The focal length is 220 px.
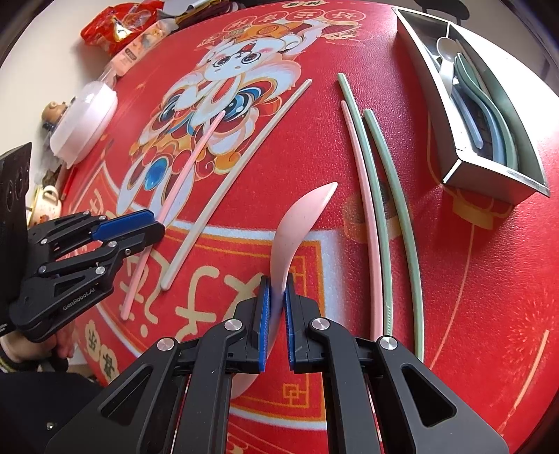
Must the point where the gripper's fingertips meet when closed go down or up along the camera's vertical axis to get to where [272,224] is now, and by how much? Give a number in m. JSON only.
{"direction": "up", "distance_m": 0.042}

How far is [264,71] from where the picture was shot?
0.640 feet

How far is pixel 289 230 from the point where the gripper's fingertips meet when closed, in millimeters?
43

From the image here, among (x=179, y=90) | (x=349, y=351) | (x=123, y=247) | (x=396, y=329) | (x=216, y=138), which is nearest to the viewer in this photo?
(x=349, y=351)

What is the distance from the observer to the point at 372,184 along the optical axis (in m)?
0.123

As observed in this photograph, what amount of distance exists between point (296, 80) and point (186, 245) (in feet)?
0.605

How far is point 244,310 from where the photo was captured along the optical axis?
0.299 ft

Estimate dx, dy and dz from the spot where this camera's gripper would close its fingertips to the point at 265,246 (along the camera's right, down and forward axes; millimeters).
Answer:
(-8, -28, 10)

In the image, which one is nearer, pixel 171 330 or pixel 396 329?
pixel 396 329

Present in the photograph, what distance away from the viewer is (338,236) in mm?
127

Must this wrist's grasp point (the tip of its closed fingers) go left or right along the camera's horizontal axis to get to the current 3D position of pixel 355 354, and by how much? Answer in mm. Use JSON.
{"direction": "right", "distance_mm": 25}

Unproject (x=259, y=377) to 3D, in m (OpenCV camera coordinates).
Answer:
(-0.010, 0.094, 0.117)

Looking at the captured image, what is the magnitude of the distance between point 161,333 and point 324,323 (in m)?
0.141

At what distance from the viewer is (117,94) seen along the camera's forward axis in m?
0.384

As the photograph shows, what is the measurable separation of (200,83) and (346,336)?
31.4 cm

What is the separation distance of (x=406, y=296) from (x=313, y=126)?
0.138m

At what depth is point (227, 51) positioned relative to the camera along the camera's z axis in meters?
0.242

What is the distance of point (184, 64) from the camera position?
27.6cm

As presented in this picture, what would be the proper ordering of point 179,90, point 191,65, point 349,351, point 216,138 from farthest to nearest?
point 191,65, point 179,90, point 216,138, point 349,351

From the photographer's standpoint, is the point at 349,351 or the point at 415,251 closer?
the point at 349,351

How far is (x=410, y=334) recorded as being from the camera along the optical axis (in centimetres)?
9.7

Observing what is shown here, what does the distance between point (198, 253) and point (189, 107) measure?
0.606ft

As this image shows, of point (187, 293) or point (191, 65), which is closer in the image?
point (187, 293)

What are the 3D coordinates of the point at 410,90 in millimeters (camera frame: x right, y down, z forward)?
(124, -130, 137)

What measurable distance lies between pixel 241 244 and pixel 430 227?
0.125 meters

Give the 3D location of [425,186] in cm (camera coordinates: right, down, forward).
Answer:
(10.0, -3.0, 11.7)

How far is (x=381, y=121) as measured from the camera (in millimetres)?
138
